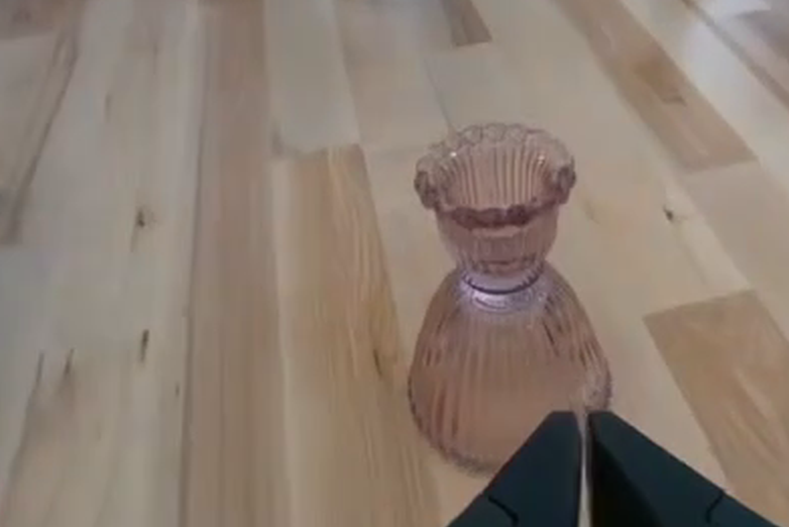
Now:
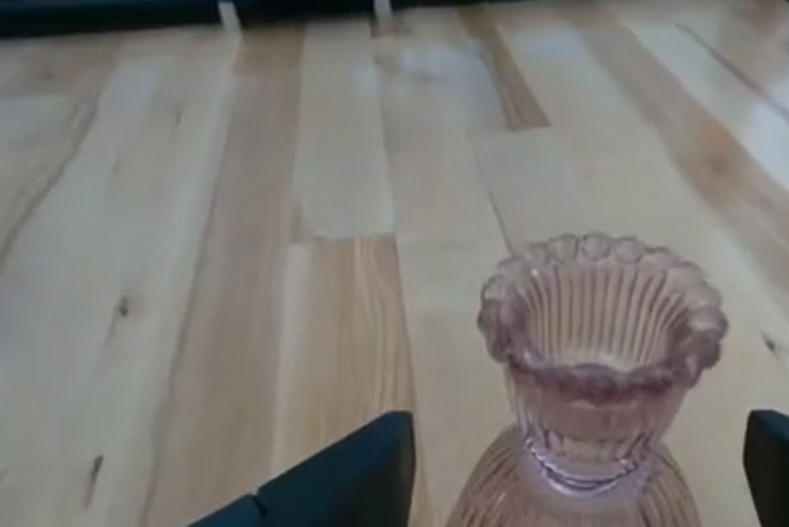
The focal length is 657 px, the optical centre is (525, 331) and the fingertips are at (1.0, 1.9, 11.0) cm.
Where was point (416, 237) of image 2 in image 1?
[380, 144]
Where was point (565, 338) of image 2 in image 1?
[478, 195]
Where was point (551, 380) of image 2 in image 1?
[462, 216]
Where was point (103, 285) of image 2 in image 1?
[120, 202]
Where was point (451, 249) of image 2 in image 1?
[409, 153]
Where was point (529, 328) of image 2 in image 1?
[452, 189]
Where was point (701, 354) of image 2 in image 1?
[563, 199]
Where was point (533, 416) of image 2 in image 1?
[460, 248]
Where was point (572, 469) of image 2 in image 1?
[491, 282]
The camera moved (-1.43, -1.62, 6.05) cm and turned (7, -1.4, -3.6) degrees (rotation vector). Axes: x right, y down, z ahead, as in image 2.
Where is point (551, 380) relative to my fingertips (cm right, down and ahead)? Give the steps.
Match in image 1: (462, 216)
Lens distortion: small
With the camera's turn undone = (462, 216) rotated by (-7, 1.4, 3.6) degrees = (484, 294)
Disparity in y = 294 - 380 = -86 px
Pixels from centre = 294 - 331 = -37 px
Depth = (focal length * move down - pixels from centre * move ahead) / disparity = (657 * (-1.62) - (-37) * 6.05) / (-86) = (-1064.34 - (-223.85)) / (-86) = -840.49 / (-86) = 9.8 cm
Right of the camera = (x - centre x) * depth / focal length = (551 - 525) * 9.8 / 657 = 0.4 cm
Down from the camera = (y - centre y) * depth / focal length = (380 - 331) * 9.8 / 657 = 0.7 cm
From the fingertips = (right, down, depth) - fingertips = (0.4, 0.7, 9.8) - (1.0, 1.9, 11.0) = (-0.6, -1.2, -1.2) cm
If I closed now, would that point be between the fingertips? maybe
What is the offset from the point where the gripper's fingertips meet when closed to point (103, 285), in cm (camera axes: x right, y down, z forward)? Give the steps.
Match in image 1: (120, 202)
Lens distortion: small
With the camera's turn undone = (120, 202) rotated by (-7, 1.4, 3.6) degrees = (155, 261)
Disparity in x = 155 - 103 = 52 px
Pixels from centre = 155 - 525 = -370 px
Depth = (focal length * move right - pixels from centre * move ahead) / disparity = (657 * (-1.43) - (-370) * 6.05) / 52 = (-939.51 - (-2238.5)) / 52 = 1298.99 / 52 = 25.0 cm
Right of the camera: about -16.3 cm
Down from the camera: about -1.8 cm
From the fingertips = (right, down, depth) - fingertips = (-16.3, -1.8, 25.0) - (1.0, 1.9, 11.0) = (-17.3, -3.7, 14.0) cm
If I closed now, would that point be between the fingertips? no
